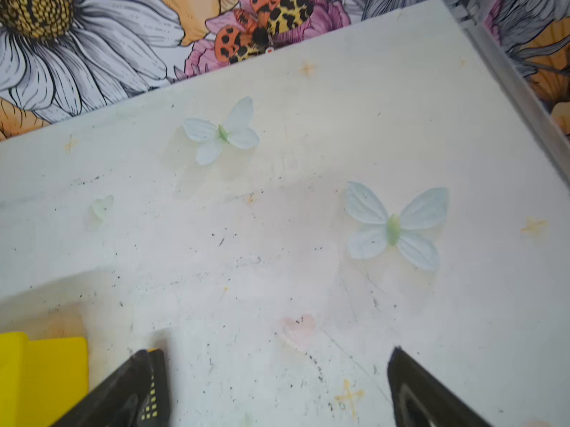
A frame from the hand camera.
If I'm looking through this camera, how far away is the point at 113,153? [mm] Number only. 334
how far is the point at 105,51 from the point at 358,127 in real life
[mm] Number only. 375
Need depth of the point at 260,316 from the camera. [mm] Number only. 239
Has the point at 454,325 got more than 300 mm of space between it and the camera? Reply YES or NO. NO
